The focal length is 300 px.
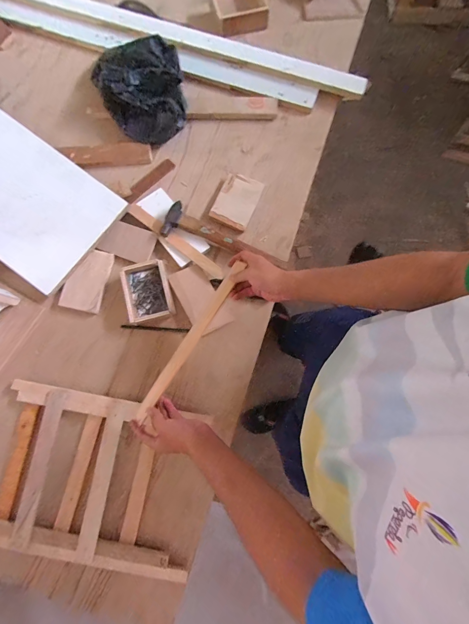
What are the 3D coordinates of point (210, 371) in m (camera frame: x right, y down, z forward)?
(-0.053, 0.133, 0.670)

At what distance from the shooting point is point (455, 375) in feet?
0.760

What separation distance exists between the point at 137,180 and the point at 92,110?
23.4 centimetres

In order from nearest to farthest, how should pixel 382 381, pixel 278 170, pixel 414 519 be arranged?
pixel 414 519, pixel 382 381, pixel 278 170

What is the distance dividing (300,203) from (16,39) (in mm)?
936

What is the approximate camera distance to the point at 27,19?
2.782 ft

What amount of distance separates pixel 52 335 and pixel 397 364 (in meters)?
0.698

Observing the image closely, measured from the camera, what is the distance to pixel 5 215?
69.3 cm

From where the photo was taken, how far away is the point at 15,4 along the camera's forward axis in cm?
84.7

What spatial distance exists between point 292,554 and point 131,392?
42.9 cm

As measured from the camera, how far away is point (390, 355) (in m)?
0.319

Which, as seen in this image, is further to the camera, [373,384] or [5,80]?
[5,80]

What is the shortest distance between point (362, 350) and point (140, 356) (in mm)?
478

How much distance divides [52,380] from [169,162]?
0.592 m

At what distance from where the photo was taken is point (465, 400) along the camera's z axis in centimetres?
21.4

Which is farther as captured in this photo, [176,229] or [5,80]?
[5,80]

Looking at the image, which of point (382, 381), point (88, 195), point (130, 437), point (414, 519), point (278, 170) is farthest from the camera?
point (278, 170)

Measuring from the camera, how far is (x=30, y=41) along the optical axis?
0.853 meters

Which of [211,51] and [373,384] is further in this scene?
[211,51]

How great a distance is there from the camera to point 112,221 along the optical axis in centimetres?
71.5

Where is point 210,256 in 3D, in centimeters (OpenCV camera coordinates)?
(-5.6, -13.1, 71.1)

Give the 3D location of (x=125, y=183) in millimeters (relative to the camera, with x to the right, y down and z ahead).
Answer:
(-280, -331, 777)

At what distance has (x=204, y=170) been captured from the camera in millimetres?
777
